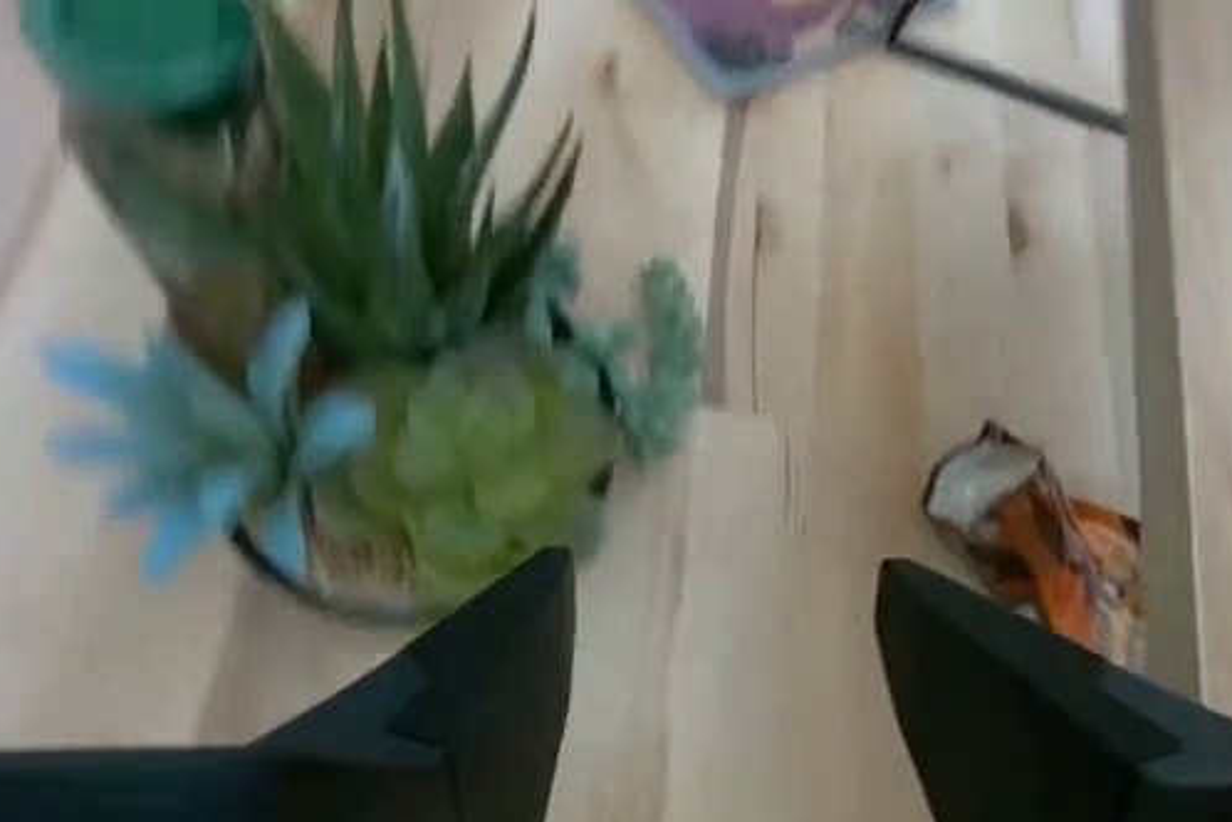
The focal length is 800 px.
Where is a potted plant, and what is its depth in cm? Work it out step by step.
Pixel: (392, 454)
Edges: (326, 607), (425, 99)
Span in the image = sqrt((425 - 326)^2 + (607 - 99)^2) = 518 px
Actual span: about 11.4 cm
Depth = focal length * actual span / span in the image = 800 * 11.4 / 518 = 17.6 cm
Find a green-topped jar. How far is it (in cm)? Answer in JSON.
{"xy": [149, 60], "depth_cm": 16.3}
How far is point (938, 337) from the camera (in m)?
0.320
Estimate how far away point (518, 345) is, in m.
0.191
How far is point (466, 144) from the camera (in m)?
0.177
